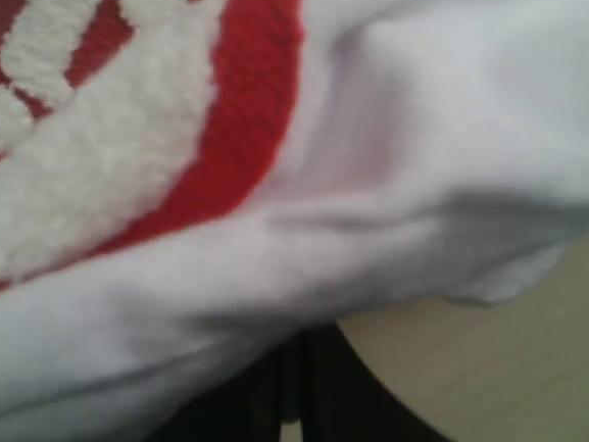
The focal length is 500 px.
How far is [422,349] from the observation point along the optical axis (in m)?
0.14

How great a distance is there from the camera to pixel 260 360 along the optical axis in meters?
0.09

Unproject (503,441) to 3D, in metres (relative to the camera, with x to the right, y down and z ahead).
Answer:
(0.060, 0.063, 0.148)

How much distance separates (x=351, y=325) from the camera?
0.473ft

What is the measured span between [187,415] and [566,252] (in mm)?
106

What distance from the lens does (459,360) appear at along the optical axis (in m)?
0.14

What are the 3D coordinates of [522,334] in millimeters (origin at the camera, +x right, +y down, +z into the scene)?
(62, 31, 140)

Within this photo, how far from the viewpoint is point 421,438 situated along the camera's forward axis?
0.07m

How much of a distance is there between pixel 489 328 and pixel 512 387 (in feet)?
0.06

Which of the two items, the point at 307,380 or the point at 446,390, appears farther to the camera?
the point at 446,390

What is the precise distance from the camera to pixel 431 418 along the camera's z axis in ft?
0.49

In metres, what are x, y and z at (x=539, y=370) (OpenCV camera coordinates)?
(0.067, 0.041, 0.142)

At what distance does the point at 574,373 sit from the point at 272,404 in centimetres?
10.3

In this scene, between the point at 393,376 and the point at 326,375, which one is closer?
the point at 326,375

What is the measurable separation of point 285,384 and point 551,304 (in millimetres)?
81

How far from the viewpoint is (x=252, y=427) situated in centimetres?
7.0

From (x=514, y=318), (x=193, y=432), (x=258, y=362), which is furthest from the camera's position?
(x=514, y=318)

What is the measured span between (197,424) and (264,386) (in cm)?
1.4

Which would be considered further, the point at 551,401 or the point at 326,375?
the point at 551,401

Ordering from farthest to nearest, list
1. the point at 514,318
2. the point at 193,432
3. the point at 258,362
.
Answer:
the point at 514,318 > the point at 258,362 > the point at 193,432

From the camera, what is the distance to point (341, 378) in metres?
0.08

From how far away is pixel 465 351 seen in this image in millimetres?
142

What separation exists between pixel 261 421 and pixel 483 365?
0.303 ft
